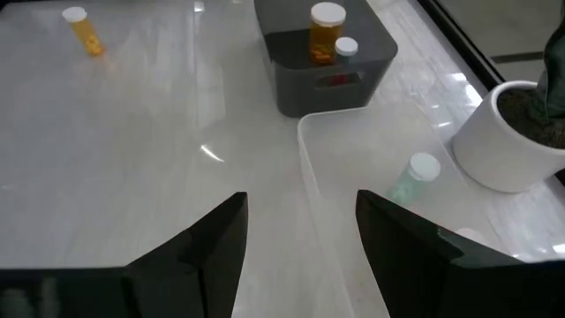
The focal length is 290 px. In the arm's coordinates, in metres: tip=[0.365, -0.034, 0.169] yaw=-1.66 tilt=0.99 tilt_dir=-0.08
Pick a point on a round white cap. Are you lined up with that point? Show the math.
Round white cap: pixel (346, 44)
Going straight down, the gripper lands at: (294, 296)
Offset right in the image: about 0.064 m
Offset up in the image: about 0.254 m
Image right, in the arm's axes = (cos(yaw), sin(yaw)) = (cos(-1.66), sin(-1.66)) = (-0.089, -0.996)
Image up, in the arm's axes = (-sin(yaw), cos(yaw)) = (0.996, -0.089)
Move = offset right * image right + offset up * image up = 0.064 * (-0.089, -0.996) + 0.254 * (0.996, -0.089) = (0.247, -0.086) m
Goal = tip + move = (0.365, -0.034) + (0.247, -0.086) = (0.612, -0.120) m
Distance to move = sqrt(0.247^2 + (-0.086)^2) = 0.262 m
Lined up (within 0.02 m)? 0.262 >= 0.02, so no
